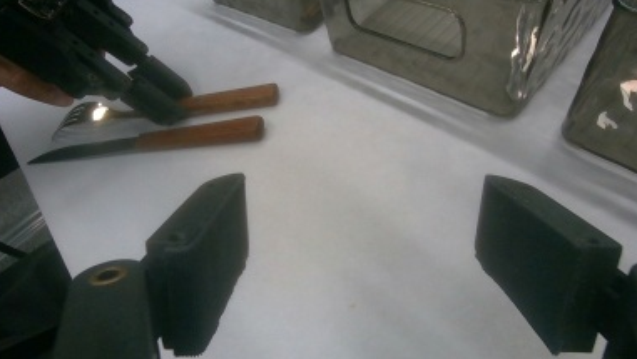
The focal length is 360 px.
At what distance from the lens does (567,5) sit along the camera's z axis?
168 mm

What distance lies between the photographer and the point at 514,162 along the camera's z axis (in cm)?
19.1

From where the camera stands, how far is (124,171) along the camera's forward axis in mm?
264

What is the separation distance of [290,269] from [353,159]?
75 millimetres

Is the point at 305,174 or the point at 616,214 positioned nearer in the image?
the point at 616,214

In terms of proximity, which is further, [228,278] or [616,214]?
[616,214]

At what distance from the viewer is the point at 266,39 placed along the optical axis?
1.043ft

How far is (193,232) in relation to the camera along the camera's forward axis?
7.0cm

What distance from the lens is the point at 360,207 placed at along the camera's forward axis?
0.199 m

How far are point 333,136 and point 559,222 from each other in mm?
171

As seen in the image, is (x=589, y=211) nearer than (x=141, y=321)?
No

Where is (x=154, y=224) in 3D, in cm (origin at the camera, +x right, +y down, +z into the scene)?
(-10.1, 2.8, 22.8)

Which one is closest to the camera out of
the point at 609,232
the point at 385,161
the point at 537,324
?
the point at 537,324

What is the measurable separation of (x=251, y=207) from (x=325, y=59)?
13.6cm

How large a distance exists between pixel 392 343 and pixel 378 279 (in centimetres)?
2.9

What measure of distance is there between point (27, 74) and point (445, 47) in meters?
0.265

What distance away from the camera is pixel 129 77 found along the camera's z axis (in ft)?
0.801

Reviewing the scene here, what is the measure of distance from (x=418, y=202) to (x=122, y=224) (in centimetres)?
18.4

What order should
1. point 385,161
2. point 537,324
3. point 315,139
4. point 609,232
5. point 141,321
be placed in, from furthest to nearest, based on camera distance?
point 315,139
point 385,161
point 609,232
point 537,324
point 141,321

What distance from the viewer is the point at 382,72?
10.13 inches

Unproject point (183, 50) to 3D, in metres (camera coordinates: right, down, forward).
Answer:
(-0.126, -0.121, 0.340)

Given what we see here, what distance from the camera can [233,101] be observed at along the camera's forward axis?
0.266m

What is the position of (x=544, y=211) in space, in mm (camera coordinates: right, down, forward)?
(49, 7, 77)
